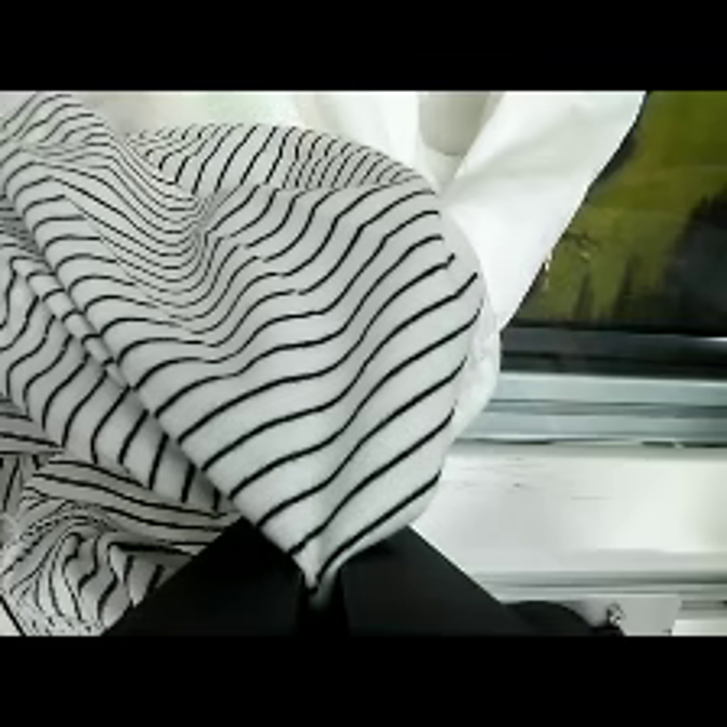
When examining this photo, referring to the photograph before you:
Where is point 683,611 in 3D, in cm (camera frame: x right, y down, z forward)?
(21.9, 12.6, 44.5)

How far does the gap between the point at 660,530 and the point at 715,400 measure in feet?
0.27

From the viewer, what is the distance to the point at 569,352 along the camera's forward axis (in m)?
0.40

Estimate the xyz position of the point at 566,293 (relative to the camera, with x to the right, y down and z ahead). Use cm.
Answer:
(13.5, -5.7, 40.0)

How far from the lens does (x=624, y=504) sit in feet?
1.41

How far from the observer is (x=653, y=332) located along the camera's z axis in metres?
0.41

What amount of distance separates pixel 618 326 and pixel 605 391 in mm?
36

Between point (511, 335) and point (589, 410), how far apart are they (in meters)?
0.06

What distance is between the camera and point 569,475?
417mm

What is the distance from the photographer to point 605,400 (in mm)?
411

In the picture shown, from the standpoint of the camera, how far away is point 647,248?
0.40 m

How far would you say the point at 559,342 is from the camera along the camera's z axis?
39.9 cm

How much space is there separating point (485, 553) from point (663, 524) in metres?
0.11

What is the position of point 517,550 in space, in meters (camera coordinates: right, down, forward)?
(0.116, 0.086, 0.427)

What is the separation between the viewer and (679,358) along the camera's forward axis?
41.1 centimetres

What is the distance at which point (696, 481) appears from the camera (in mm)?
430

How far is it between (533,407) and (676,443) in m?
0.09

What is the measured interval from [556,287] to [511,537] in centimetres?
14.2
